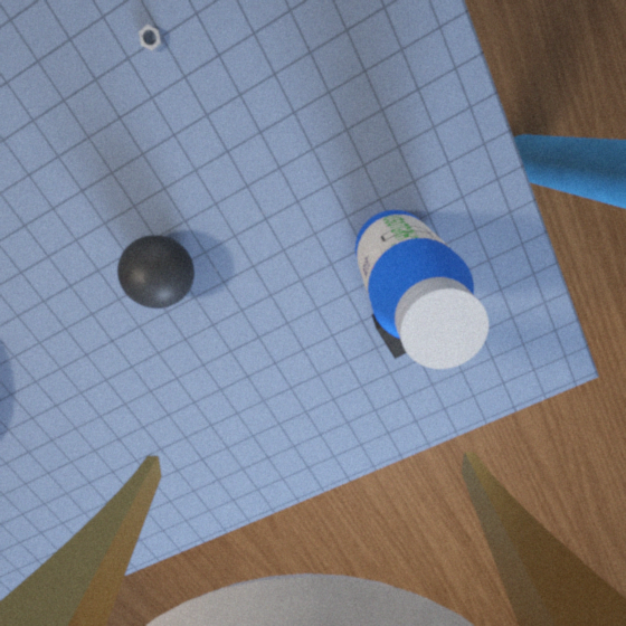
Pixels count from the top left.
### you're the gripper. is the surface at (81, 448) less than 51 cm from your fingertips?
yes

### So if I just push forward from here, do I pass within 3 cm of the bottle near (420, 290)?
no

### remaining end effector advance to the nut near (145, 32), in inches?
5.9 in

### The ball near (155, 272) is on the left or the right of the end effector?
left

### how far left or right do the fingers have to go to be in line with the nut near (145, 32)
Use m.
left 0.081 m

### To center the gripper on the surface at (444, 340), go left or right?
right

